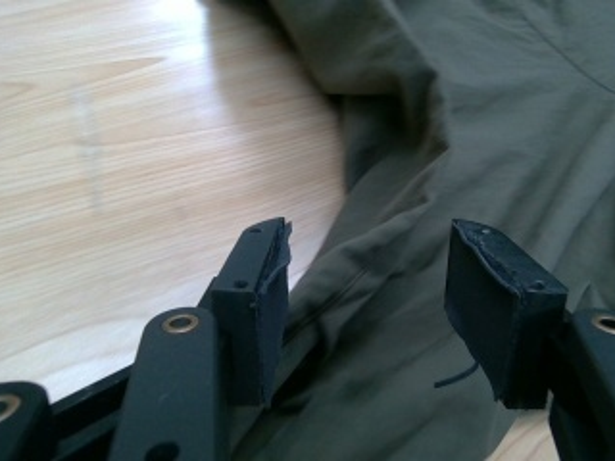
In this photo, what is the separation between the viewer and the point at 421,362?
0.172m

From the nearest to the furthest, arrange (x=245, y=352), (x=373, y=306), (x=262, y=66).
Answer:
(x=245, y=352), (x=373, y=306), (x=262, y=66)

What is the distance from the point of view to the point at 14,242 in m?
0.190

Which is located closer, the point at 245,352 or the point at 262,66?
the point at 245,352

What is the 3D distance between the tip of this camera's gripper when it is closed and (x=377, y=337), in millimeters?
77

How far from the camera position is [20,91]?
0.234 meters

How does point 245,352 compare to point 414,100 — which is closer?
point 245,352

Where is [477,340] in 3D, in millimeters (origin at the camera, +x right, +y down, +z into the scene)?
(35, 23, 85)

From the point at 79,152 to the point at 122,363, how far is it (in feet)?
0.366

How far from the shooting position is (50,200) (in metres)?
0.201

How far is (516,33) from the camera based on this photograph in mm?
284

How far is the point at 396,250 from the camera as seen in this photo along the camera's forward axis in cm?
19.2

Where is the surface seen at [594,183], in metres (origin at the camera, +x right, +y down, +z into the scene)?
(0.158, -0.026, 0.219)

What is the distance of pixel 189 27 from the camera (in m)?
0.270

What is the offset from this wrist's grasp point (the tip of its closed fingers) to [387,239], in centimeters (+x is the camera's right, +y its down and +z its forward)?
(1.9, -0.4, 7.3)

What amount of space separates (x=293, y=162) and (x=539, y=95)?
16.6 centimetres

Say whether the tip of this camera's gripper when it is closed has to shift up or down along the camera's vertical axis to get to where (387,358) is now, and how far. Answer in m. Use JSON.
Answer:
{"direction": "down", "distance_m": 0.046}

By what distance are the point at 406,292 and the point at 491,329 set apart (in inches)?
4.32

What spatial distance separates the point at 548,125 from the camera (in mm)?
243

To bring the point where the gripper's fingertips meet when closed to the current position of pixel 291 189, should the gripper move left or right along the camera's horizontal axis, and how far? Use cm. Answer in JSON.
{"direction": "left", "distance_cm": 2.5}

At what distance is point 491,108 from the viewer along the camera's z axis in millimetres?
247

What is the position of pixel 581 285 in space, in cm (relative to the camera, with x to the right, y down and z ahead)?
(13.6, 2.7, 19.7)

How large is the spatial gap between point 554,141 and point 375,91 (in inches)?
4.36

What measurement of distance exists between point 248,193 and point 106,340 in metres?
0.090

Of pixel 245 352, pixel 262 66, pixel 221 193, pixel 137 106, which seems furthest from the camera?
pixel 262 66

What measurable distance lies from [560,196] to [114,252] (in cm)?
22.5
